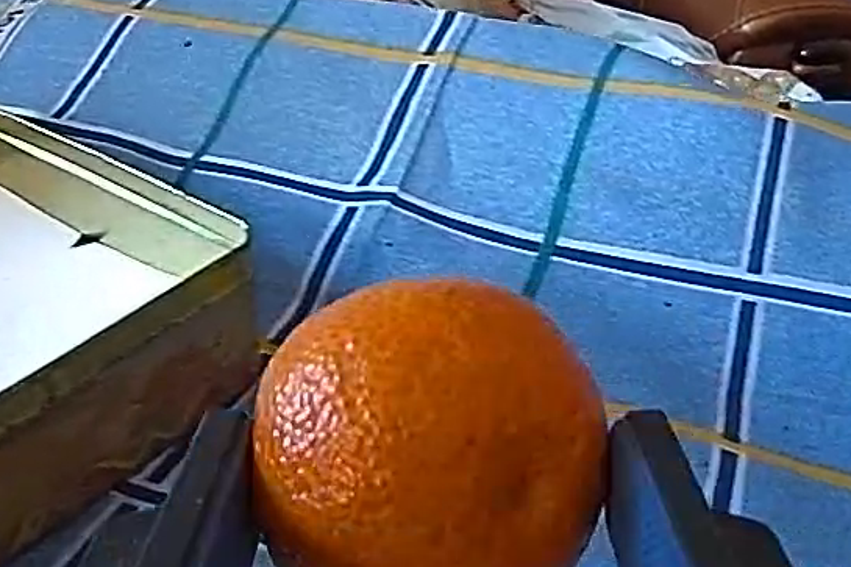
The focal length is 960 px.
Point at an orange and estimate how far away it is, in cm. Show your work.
Location: (430, 425)
Edges: (253, 460), (605, 460)
Span in pixels = 605 − 253 = 352 px
True span ≈ 4.2 cm
Depth = focal length × true span / span in pixels = 960 × 4.2 / 352 = 11.5 cm
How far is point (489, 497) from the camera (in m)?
0.104
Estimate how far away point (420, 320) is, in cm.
11.3
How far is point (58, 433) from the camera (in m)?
0.235
